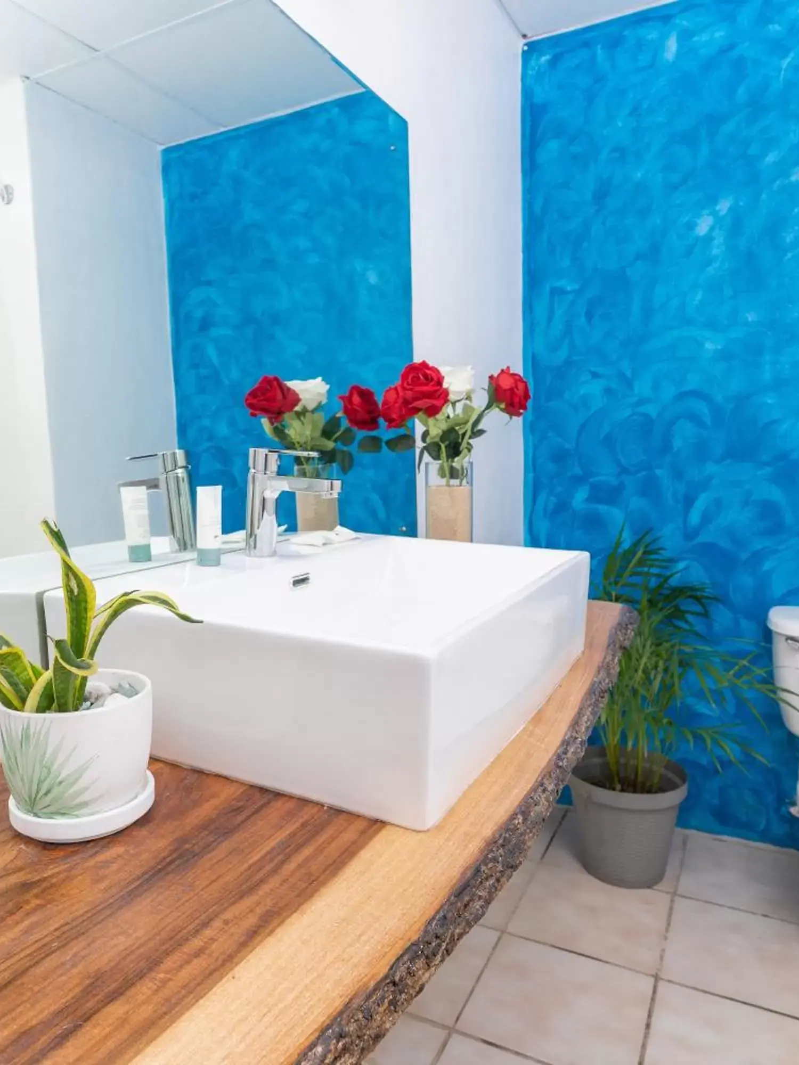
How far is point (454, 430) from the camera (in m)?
1.570
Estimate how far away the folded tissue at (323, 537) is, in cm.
143.0
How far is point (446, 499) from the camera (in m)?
1.573
